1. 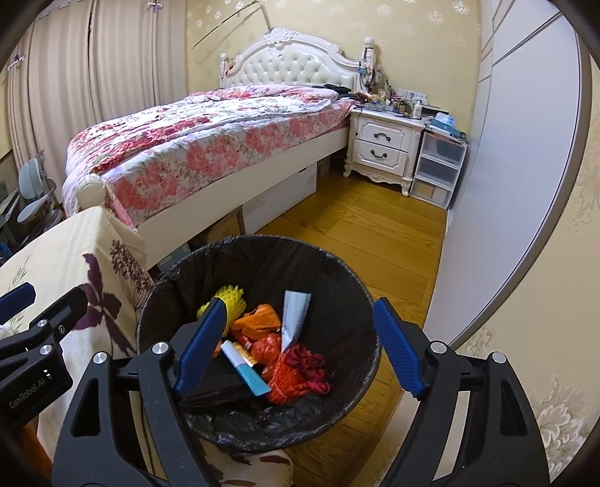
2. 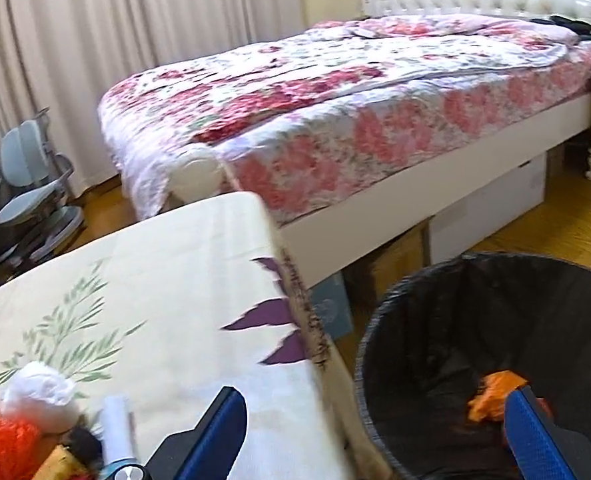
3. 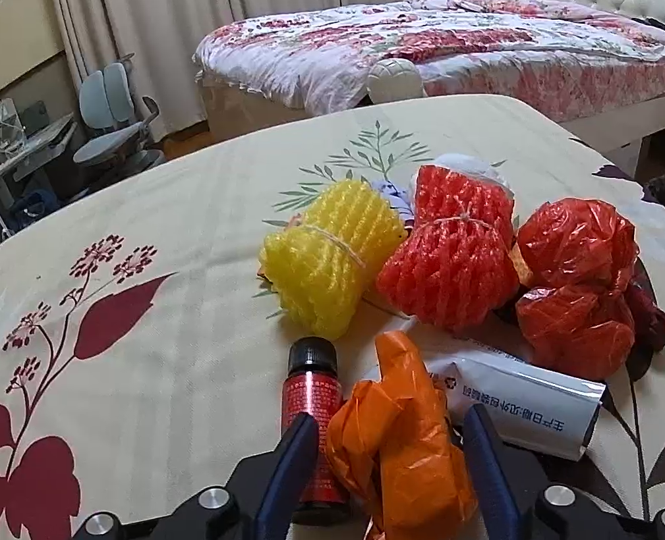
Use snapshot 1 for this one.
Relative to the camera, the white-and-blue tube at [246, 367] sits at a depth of 26 cm.
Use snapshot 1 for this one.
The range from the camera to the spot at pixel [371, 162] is 157 cm.
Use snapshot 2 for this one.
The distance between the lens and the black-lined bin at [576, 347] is 31 cm.
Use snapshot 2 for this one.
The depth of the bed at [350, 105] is 81 cm.
